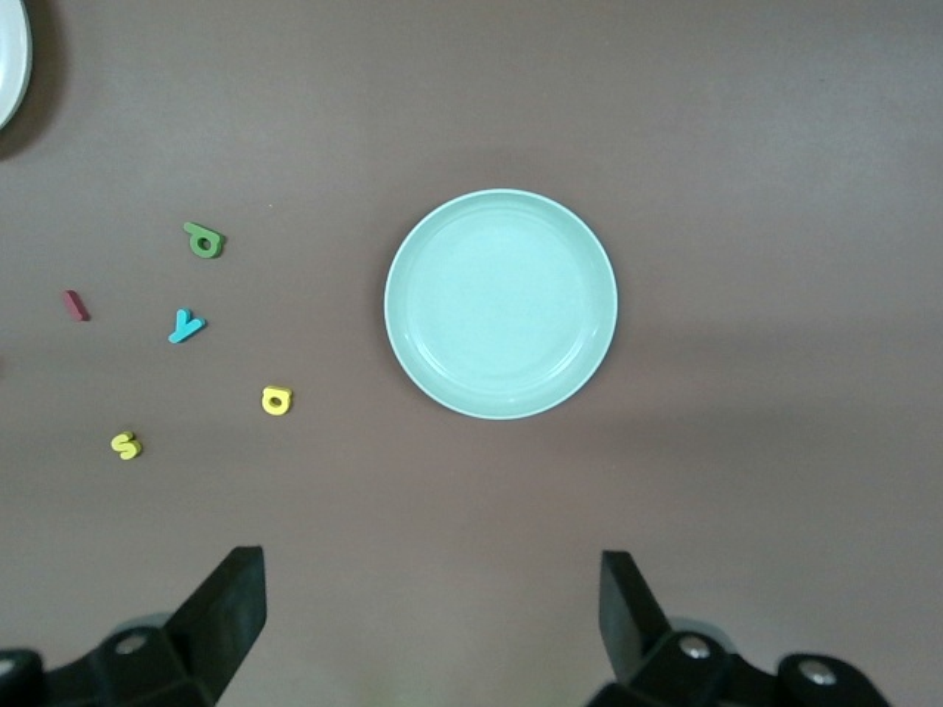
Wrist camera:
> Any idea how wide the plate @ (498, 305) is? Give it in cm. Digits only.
20
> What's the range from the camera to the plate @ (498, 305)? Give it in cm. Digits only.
51
